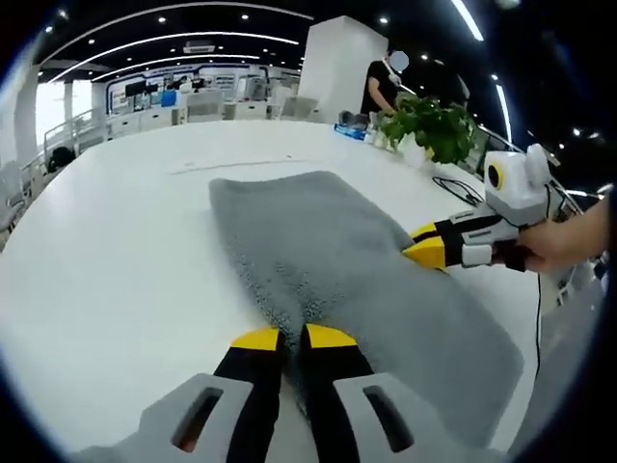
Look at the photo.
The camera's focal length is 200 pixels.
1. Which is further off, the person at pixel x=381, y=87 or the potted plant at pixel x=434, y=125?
person
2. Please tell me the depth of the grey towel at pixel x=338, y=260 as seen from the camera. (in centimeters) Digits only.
16
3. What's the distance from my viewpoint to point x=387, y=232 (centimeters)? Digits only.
21
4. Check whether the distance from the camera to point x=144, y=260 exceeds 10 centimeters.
Yes.
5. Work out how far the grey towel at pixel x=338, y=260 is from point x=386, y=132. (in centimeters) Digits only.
69
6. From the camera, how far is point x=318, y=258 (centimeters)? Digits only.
16
